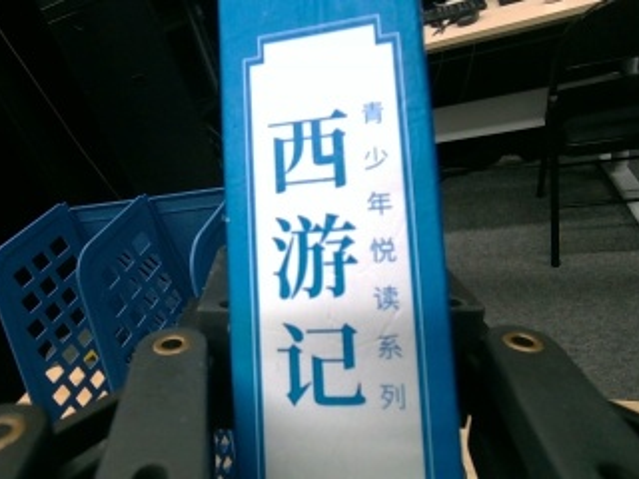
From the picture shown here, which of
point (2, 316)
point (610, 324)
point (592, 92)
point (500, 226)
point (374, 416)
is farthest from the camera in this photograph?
point (500, 226)

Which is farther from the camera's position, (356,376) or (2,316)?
(2,316)

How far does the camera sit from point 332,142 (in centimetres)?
6.7

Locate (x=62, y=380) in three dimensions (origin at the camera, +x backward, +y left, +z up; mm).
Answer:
(-319, 198, -109)

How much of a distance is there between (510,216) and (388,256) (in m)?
1.813

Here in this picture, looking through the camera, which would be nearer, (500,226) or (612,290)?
(612,290)

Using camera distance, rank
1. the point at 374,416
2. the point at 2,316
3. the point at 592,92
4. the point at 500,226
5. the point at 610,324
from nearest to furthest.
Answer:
the point at 374,416, the point at 2,316, the point at 610,324, the point at 592,92, the point at 500,226

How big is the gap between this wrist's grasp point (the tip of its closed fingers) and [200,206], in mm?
206

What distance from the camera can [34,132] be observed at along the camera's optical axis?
119.7 centimetres

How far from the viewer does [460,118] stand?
5.954ft

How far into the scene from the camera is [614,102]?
1360 millimetres

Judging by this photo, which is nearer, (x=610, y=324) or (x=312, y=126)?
(x=312, y=126)

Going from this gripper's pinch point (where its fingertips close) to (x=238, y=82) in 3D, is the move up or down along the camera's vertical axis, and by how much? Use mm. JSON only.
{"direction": "up", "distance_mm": 32}

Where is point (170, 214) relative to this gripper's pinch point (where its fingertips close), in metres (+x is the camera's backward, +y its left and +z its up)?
(-0.197, 0.108, 0.025)

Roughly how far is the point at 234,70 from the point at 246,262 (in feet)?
0.102

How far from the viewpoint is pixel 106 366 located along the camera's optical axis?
0.260 metres

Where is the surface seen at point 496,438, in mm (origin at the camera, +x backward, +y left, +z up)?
(-70, -27, -31)

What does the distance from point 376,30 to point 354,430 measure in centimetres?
6.0

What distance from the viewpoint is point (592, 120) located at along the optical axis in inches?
51.17

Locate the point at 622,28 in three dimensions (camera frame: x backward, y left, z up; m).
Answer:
(-1.107, -0.727, 0.510)

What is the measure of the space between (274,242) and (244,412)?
0.027 m

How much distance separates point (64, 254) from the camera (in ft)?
1.060

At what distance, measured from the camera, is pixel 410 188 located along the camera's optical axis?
0.065 metres

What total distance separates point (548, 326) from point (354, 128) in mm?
1398

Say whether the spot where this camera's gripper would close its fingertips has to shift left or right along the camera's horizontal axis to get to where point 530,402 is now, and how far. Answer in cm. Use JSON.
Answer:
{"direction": "right", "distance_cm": 2.9}

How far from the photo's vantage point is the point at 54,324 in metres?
0.315

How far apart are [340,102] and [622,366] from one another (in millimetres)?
1342
